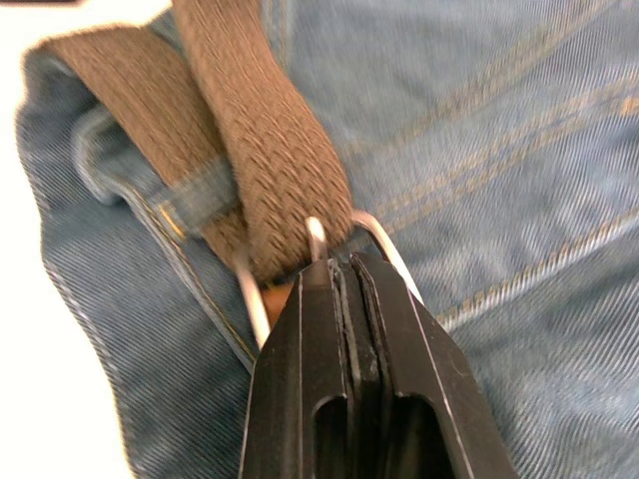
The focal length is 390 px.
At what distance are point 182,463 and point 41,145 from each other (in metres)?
0.108

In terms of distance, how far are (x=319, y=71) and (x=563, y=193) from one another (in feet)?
0.328

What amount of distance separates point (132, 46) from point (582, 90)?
0.489 ft

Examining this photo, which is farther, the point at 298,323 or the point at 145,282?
the point at 145,282

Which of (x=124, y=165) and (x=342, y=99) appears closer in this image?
(x=124, y=165)

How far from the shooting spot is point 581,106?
0.420 feet

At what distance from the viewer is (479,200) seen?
118mm

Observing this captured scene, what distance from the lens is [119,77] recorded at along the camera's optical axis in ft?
0.375

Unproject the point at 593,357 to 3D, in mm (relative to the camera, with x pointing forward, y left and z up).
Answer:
(90, -65, -29)

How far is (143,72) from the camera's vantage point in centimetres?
11.7

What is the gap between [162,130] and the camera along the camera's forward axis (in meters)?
0.111

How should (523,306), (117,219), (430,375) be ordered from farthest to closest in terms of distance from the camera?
(117,219) → (523,306) → (430,375)

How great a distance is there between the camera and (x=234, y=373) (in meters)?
0.102

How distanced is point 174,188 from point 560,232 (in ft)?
0.356

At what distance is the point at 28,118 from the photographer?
126 mm

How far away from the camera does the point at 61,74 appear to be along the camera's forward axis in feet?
0.394

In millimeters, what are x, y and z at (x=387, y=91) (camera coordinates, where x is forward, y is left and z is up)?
(149, -27, 55)
